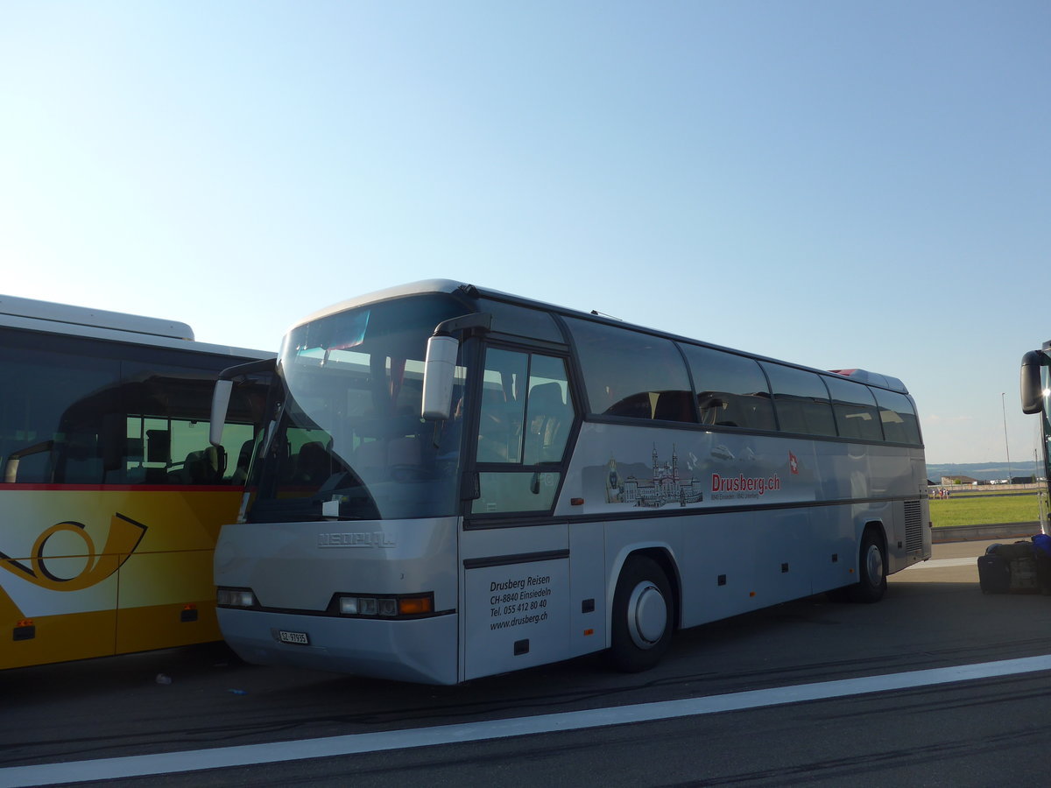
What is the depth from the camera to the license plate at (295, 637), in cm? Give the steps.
Edge pixels: (276, 636), (309, 639)
Real size across the line of sight ≈ 24.8 cm
Size in the image = √((309 − 276)² + (639 − 636)²) = 33 px
Focal length ≈ 880 px
Distance from the camera = focal length × real size / size in the image = 880 × 24.8 / 33 = 661.3 cm
